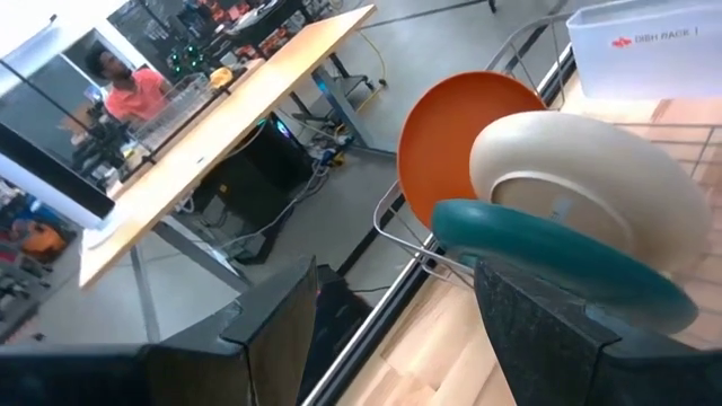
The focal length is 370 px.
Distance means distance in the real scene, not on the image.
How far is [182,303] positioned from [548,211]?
261.8cm

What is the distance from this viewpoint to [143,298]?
2784 mm

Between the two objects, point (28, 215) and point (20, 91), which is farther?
point (28, 215)

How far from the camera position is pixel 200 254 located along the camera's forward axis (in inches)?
75.24

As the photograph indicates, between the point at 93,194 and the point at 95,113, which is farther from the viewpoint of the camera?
the point at 95,113

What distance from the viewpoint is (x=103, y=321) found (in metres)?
2.883

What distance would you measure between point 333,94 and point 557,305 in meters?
2.186

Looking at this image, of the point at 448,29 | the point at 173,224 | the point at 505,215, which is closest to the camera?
the point at 505,215

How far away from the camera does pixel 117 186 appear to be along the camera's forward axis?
202.6 cm

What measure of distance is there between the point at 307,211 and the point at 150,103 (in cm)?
131.4

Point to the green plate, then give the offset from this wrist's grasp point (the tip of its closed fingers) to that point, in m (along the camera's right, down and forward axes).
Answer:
(565, 254), offset (0.108, 0.009, 0.104)

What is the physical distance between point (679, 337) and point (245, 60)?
2676mm

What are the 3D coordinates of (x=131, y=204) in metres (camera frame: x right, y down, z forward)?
(-1.104, -0.008, 1.720)

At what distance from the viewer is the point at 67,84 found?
2344 millimetres

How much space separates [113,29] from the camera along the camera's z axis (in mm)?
2471

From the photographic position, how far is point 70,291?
12.265 ft

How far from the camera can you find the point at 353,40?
3741mm

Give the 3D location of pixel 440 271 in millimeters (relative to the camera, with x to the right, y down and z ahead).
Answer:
(100, 85, 481)
